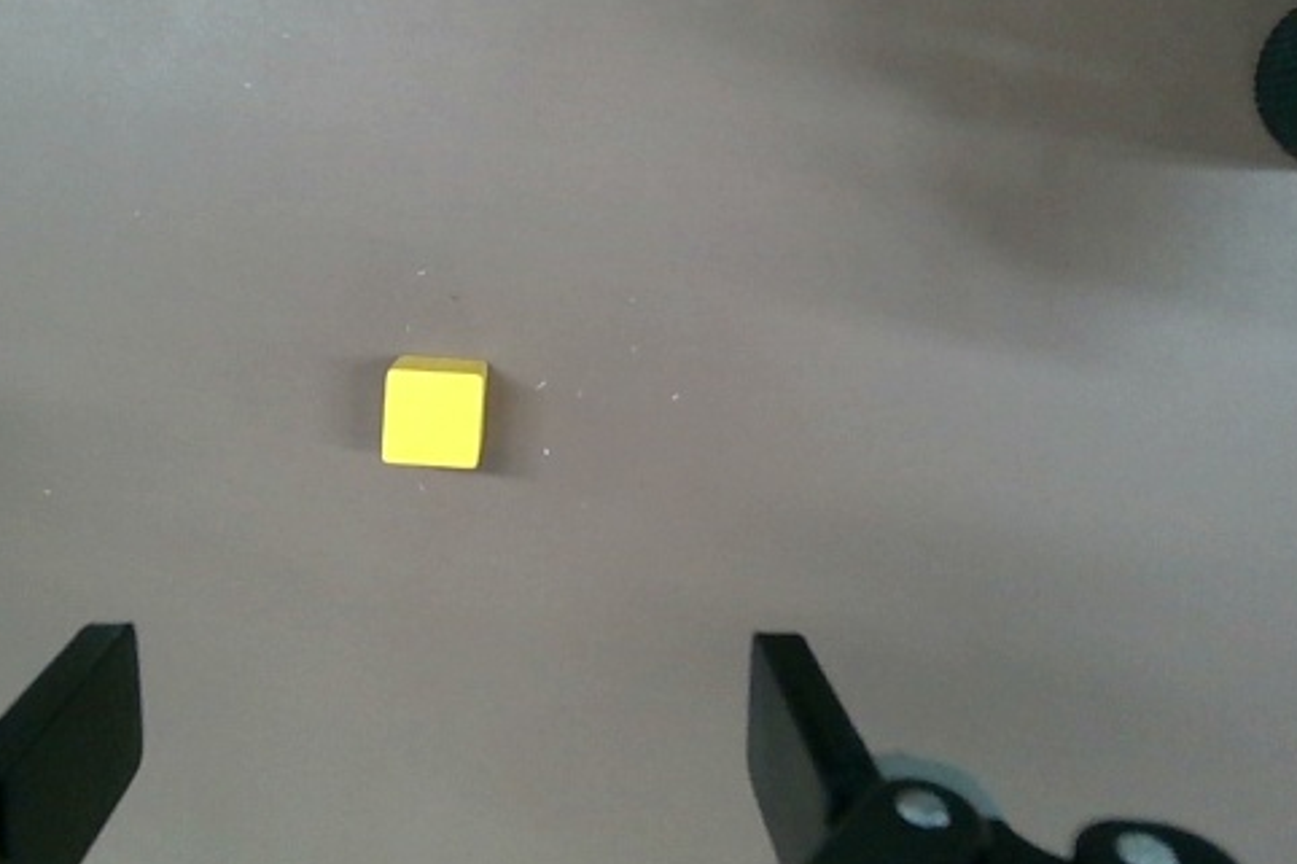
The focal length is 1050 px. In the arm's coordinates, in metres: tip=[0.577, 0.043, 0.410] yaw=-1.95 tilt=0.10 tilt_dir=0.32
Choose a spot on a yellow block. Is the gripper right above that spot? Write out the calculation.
Yellow block: at (437, 397)
Spot straight below the gripper: (544, 354)
Gap right in the image ≈ -0.052 m
Gap up in the image ≈ -0.014 m
Image right, in the arm's axes = (cos(yaw), sin(yaw)) = (cos(-1.95), sin(-1.95)) = (-0.370, -0.929)
Image up, in the arm's axes = (-sin(yaw), cos(yaw)) = (0.929, -0.370)
Move = gap right × image right + gap up × image up = -0.052 × (-0.370, -0.929) + (-0.014) × (0.929, -0.370) = (0.006, 0.053) m
Target = tip + move = (0.577, 0.043) + (0.006, 0.053) = (0.583, 0.096) m
Length of the move = √(0.006² + 0.053²) = 0.053 m
Lined up (within 0.02 m)? 0.053 ≥ 0.02, so no
